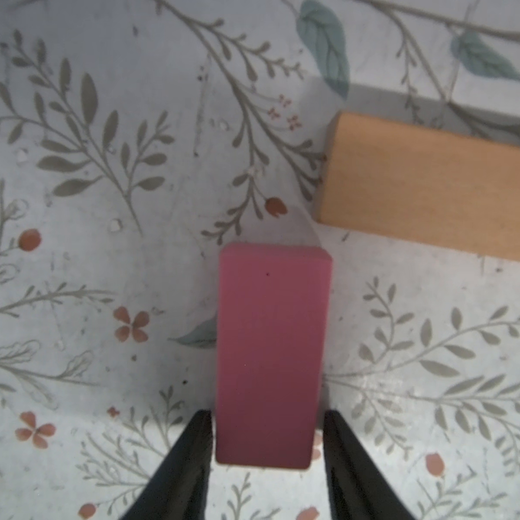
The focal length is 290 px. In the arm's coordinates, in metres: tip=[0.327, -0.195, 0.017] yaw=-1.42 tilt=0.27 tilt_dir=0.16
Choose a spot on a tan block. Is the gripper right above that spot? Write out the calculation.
Tan block: pixel (480, 194)
Where the gripper would land: (265, 424)
Offset right in the image ≈ 0.051 m
Offset up in the image ≈ 0.068 m
Image right, in the arm's axes = (cos(yaw), sin(yaw)) = (cos(-1.42), sin(-1.42)) = (0.150, -0.989)
Image up, in the arm's axes = (-sin(yaw), cos(yaw)) = (0.989, 0.150)
Move = offset right × image right + offset up × image up = 0.051 × (0.150, -0.989) + 0.068 × (0.989, 0.150) = (0.075, -0.040) m
Target = tip + move = (0.327, -0.195) + (0.075, -0.040) = (0.402, -0.235) m
Distance to move = √(0.075² + (-0.040)²) = 0.085 m
Lined up (within 0.02 m)? 0.085 ≥ 0.02, so no
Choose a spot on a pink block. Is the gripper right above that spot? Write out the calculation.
Pink block: pixel (271, 355)
Where the gripper would land: (265, 424)
Offset right in the image ≈ 0.001 m
Offset up in the image ≈ 0.029 m
Image right, in the arm's axes = (cos(yaw), sin(yaw)) = (cos(-1.42), sin(-1.42)) = (0.150, -0.989)
Image up, in the arm's axes = (-sin(yaw), cos(yaw)) = (0.989, 0.150)
Move = offset right × image right + offset up × image up = 0.001 × (0.150, -0.989) + 0.029 × (0.989, 0.150) = (0.029, 0.003) m
Target = tip + move = (0.327, -0.195) + (0.029, 0.003) = (0.356, -0.192) m
Distance to move = √(0.029² + 0.003²) = 0.029 m
Lined up (within 0.02 m)? 0.029 ≥ 0.02, so no
